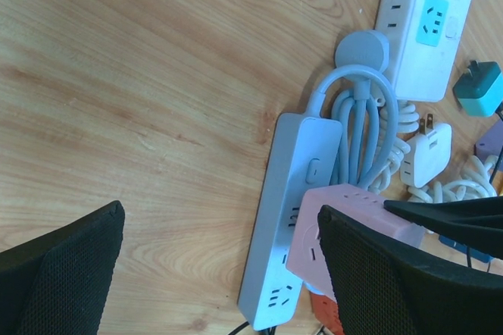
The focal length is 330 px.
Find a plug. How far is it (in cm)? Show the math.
Location: (480, 89)
Endpoints: (463, 74), (501, 102)
Apparent size = sqrt((501 - 463)**2 + (102 - 74)**2) = 47 px
True size ~ 4.9 cm
Distance from the camera = focal length * true size / apparent size = 330 * 4.9 / 47 = 34.4 cm
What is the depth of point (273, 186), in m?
0.241
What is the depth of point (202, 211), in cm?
23.3
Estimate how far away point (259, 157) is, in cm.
24.4
